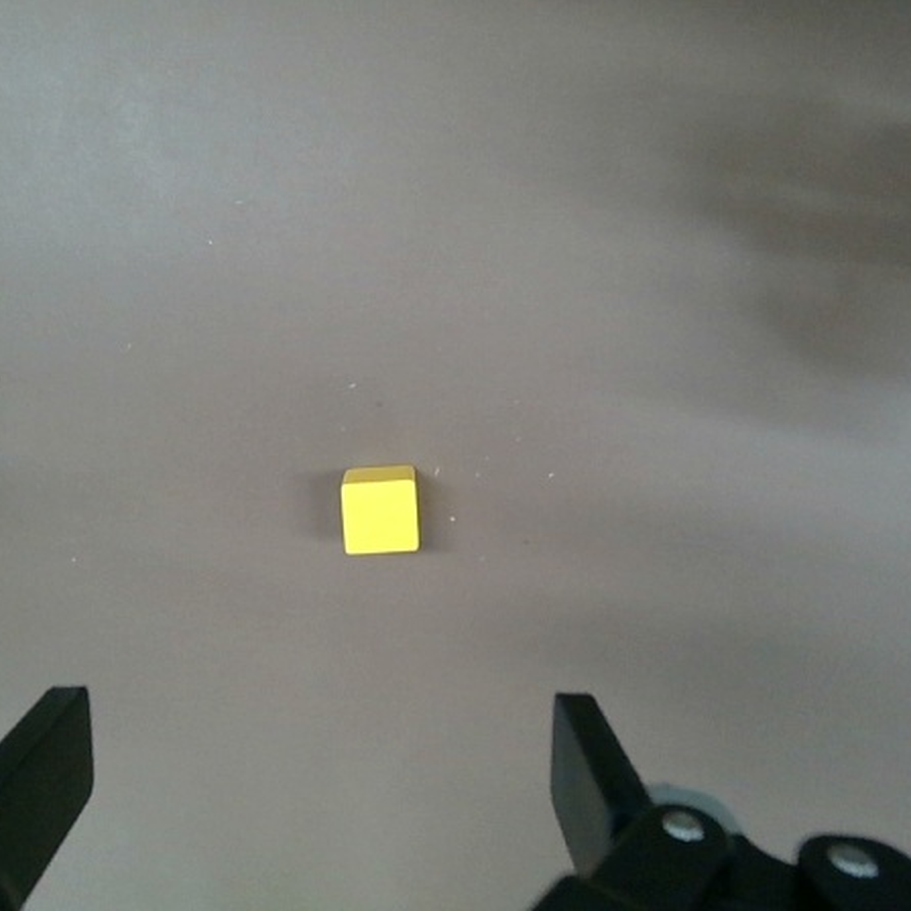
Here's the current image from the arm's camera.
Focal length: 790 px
Input: How far in front of the end effector tip, along its axis, is the yellow block located at [379, 495]?
1: 9 inches 2: 14 inches 3: 5 inches 4: 23 inches
Output: 2
Input: In order to align with the yellow block located at [379, 495], should the arm translate left or right?
1: left 2: right
Output: 2
